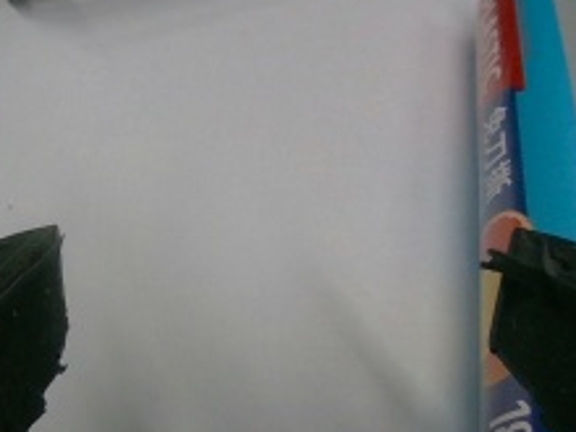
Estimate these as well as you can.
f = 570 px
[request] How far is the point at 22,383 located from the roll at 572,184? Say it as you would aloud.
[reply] Nineteen centimetres
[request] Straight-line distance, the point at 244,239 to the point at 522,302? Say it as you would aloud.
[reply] Fourteen centimetres
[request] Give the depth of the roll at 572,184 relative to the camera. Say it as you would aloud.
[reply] Twenty-one centimetres
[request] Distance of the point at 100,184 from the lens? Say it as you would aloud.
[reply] Twenty-two centimetres
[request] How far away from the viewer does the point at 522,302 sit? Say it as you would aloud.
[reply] Nine centimetres
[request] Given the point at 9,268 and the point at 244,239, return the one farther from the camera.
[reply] The point at 244,239
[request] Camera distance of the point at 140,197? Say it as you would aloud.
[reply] Twenty-two centimetres
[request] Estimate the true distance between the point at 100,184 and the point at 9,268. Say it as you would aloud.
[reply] Fifteen centimetres
